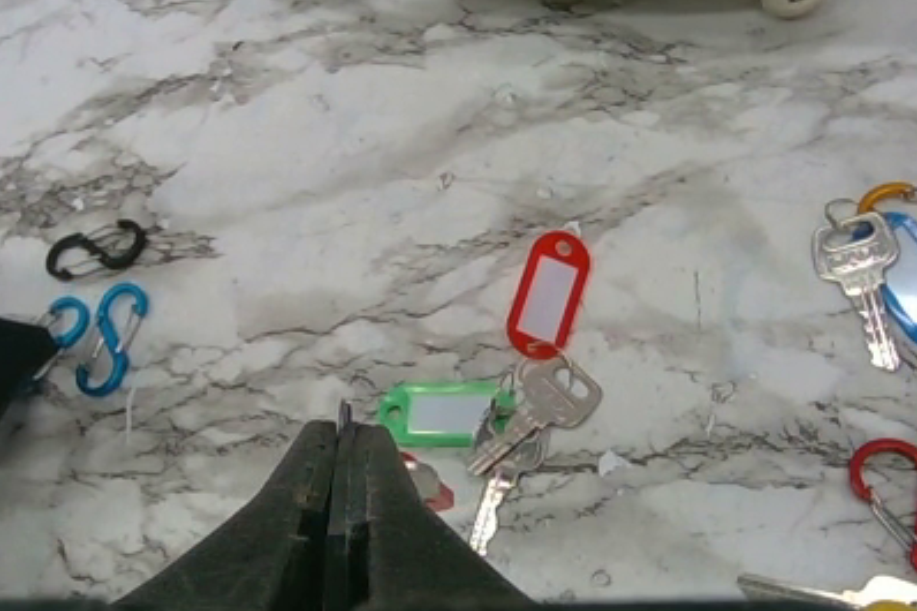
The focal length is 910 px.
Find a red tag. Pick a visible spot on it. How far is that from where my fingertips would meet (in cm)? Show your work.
Where the fingertips would meet: at (342, 439), depth ≈ 14.9 cm
Red tag: at (542, 321), depth ≈ 31.9 cm
Forward = object depth - fingertip depth = 31.9 - 14.9 = 17.0 cm
Right of the fingertips ≈ 6.2 cm
Down from the fingertips ≈ -2.0 cm
Distance = √(forward² + right² + down²) = √(17.0² + 6.2² + (-2.0)²) = 18.2 cm
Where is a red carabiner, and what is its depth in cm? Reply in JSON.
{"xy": [915, 540], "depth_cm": 25.1}
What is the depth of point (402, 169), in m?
0.38
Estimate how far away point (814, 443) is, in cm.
27.6
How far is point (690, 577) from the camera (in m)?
0.27
